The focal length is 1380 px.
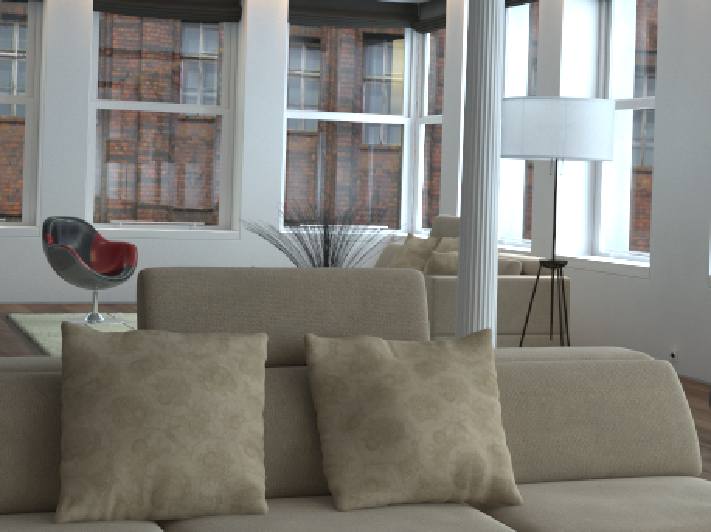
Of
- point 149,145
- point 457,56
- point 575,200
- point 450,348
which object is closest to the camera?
point 450,348

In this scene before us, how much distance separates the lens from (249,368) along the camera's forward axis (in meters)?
3.45

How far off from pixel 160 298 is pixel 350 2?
1031cm

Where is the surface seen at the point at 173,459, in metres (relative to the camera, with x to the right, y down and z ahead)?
(-0.42, 0.45, 3.24)

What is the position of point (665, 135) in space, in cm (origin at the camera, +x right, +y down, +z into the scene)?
(203, -85, 891)

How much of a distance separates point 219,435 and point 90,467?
30 cm

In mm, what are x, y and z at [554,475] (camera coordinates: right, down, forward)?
(539, 564, 3730)

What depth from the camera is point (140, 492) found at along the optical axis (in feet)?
10.5

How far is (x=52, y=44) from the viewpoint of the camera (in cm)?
1232

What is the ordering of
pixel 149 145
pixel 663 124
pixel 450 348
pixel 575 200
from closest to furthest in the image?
pixel 450 348
pixel 663 124
pixel 575 200
pixel 149 145

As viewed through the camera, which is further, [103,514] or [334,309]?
[334,309]

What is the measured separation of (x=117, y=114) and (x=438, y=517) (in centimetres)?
1009

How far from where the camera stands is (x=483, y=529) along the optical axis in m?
3.22

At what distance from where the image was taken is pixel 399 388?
11.5ft

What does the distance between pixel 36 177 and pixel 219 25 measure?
2247mm

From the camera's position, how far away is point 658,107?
8.98m

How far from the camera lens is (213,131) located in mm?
13204

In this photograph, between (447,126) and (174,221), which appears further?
(174,221)

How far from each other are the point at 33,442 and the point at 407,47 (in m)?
10.9

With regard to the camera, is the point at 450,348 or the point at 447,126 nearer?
the point at 450,348

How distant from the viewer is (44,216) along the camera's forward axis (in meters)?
12.4

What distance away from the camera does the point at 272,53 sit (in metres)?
13.0

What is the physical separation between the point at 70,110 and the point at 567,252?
479 cm
